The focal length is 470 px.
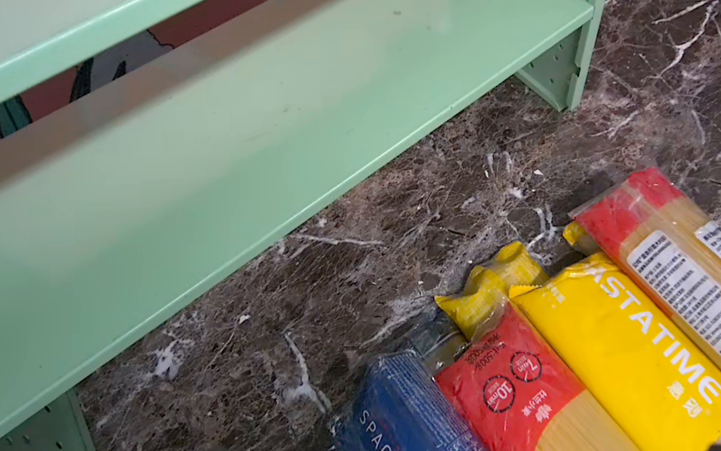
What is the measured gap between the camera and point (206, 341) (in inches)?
16.99

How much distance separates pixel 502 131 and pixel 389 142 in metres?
0.19

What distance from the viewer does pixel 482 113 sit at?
0.48 metres

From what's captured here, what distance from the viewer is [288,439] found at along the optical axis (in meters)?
0.38

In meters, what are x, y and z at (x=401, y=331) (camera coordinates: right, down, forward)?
(0.037, 0.080, 0.392)

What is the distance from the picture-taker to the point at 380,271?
0.42m

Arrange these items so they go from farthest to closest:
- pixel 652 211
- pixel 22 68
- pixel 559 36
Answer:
pixel 559 36 → pixel 652 211 → pixel 22 68

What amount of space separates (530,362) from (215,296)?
0.910ft

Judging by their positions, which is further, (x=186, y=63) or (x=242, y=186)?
(x=186, y=63)

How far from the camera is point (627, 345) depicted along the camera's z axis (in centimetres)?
29.9

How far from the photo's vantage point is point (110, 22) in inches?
7.41

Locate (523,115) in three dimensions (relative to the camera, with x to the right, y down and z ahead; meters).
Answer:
(0.171, -0.108, 0.465)

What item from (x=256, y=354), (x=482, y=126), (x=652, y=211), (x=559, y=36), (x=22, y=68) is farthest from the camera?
(x=482, y=126)

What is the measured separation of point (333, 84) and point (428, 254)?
0.16 metres

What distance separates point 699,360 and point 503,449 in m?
0.15

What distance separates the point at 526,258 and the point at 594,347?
92 millimetres

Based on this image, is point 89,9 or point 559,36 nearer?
point 89,9

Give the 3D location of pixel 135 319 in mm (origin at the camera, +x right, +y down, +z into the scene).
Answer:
(-122, 49, 305)

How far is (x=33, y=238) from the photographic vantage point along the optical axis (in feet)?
1.15

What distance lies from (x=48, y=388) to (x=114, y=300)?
0.162ft

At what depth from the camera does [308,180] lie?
324mm

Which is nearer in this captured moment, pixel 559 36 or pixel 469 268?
pixel 559 36

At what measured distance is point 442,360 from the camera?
0.33m
